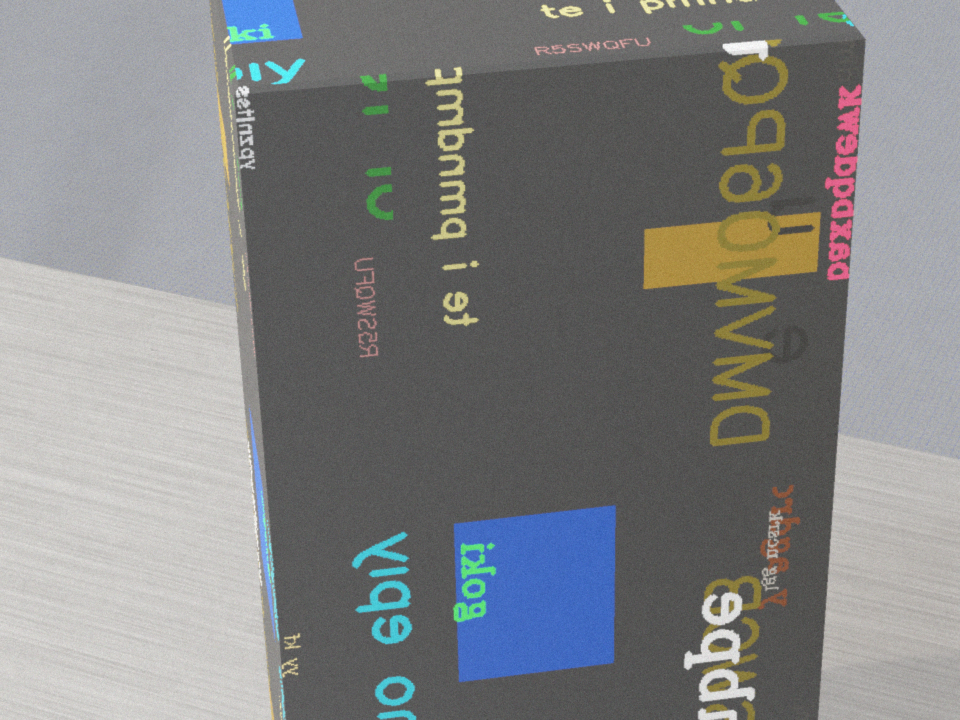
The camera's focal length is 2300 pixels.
[request] What's the depth of the spot at [524, 447] in this frame?
[reply] around 35.9 cm
[request] Tell me the distance from the viewpoint to the spot at [856, 8].
[reply] around 303.9 cm
[request] How far from the camera would you say the spot at [287, 526] is?
[reply] around 35.9 cm
[request] How much deeper does the spot at [917, 444] sit in the image than the spot at [756, 674]?
[reply] around 174.7 cm
